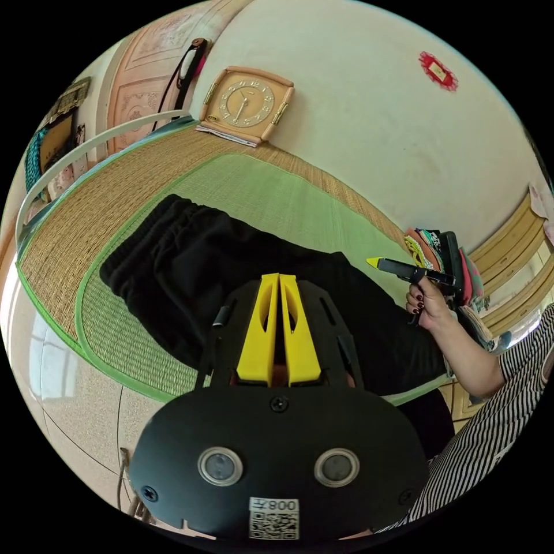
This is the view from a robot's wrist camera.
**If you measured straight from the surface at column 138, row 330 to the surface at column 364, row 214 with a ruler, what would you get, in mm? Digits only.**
1120

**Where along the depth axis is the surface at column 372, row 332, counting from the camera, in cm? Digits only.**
38.5

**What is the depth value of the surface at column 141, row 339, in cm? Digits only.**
19.5

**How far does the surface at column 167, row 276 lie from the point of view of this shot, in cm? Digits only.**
22.7

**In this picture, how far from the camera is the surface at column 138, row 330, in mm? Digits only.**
198

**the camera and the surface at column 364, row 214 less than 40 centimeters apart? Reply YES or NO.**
NO

